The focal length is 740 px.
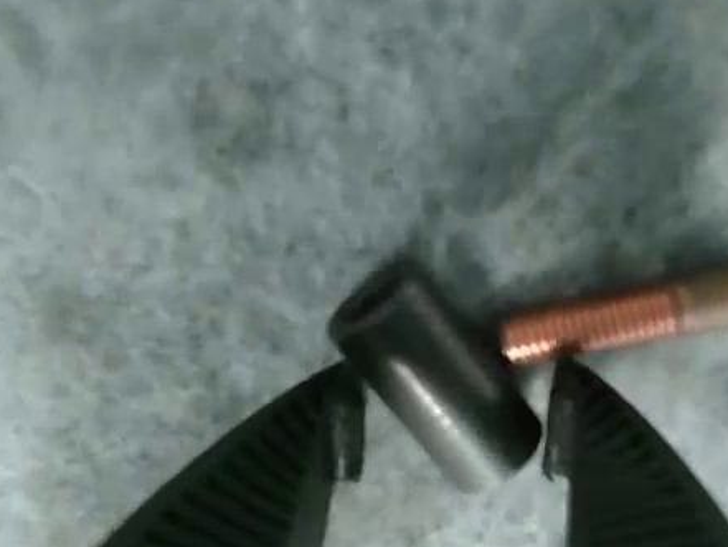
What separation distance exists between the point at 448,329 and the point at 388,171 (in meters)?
0.027

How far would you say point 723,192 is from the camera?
11.7 centimetres

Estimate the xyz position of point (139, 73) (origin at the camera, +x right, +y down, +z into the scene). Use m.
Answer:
(-0.033, -0.030, 0.114)

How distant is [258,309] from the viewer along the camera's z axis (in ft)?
0.411

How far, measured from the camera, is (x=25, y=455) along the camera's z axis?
0.440ft

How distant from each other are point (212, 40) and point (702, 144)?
7.8 centimetres

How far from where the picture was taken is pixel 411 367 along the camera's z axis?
0.118 metres

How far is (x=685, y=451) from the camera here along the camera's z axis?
13.3 centimetres

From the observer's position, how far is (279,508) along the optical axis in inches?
3.78

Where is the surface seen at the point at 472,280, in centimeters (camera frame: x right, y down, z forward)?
(1.8, 0.1, 12.3)

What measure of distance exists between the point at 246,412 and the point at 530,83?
0.239 feet

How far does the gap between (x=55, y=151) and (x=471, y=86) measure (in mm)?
64

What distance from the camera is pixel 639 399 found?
0.130 meters

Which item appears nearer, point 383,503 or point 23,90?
point 23,90

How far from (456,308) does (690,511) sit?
48 mm

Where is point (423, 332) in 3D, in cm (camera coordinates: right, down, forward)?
(0.9, 0.9, 11.8)

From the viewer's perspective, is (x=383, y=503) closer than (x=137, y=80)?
No

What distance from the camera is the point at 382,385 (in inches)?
4.73

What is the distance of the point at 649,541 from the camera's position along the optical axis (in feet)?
0.284

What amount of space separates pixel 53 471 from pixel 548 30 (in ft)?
0.363
